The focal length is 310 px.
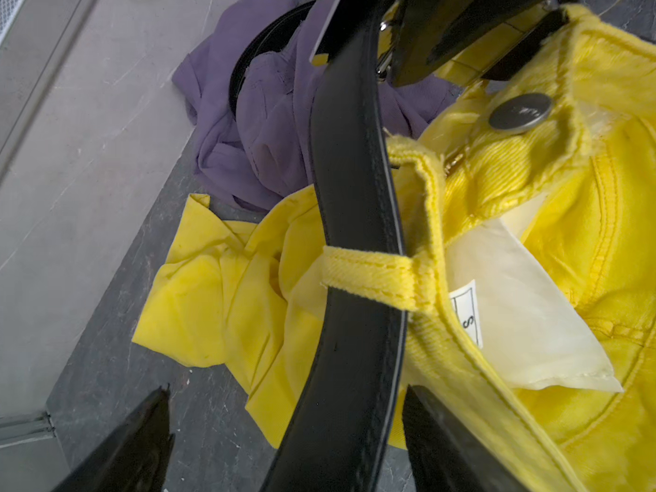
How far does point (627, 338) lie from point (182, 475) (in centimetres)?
48.1

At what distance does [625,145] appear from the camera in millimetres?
220

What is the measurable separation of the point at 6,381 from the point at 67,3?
59.1 cm

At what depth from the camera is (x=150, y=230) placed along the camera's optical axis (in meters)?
0.539

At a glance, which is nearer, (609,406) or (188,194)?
(609,406)

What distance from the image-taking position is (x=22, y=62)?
13.61 inches

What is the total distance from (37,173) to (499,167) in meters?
0.575

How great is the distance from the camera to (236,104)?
0.453 metres

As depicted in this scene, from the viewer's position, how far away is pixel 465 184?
0.380 ft

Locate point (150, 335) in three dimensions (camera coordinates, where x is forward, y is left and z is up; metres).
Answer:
(0.402, 0.240, -0.113)

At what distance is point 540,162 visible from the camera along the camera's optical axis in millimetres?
99

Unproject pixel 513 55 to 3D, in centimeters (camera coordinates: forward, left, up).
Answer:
(13.6, -7.5, 7.3)

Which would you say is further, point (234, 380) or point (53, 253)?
point (53, 253)

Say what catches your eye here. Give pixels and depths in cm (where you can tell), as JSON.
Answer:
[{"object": "black belt", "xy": [356, 200]}, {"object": "grey button", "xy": [519, 113], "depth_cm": 10.7}]

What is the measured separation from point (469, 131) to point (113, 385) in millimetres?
612

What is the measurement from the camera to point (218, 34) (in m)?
0.490

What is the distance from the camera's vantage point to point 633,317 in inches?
9.21
